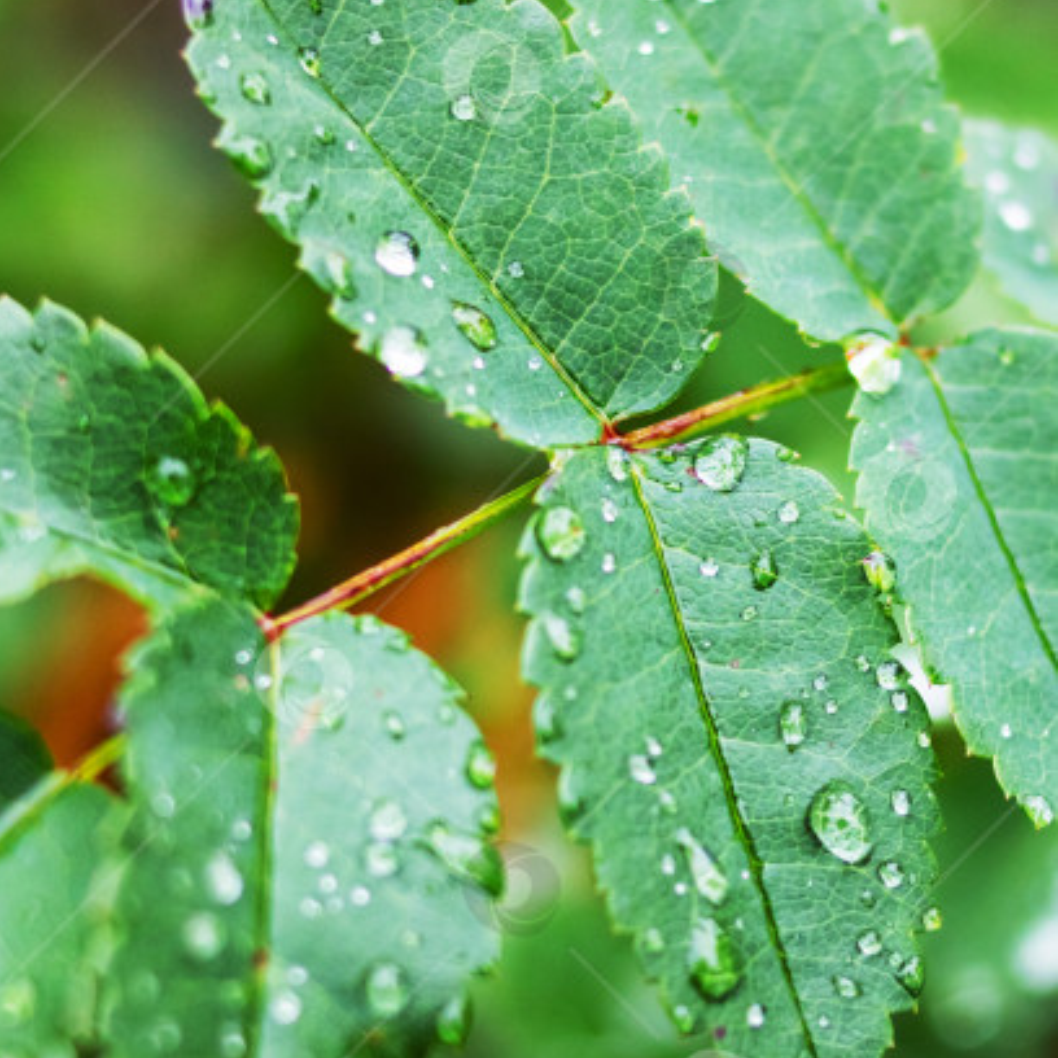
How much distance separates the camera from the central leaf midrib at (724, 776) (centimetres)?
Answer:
The camera is 9.4 centimetres from the central leaf midrib at (724, 776).
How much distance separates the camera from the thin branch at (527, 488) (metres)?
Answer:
That's 0.097 metres.
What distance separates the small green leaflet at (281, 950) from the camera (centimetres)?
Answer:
Close to 8.7 centimetres.
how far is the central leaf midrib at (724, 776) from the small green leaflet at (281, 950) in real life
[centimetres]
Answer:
Around 1.9 centimetres.
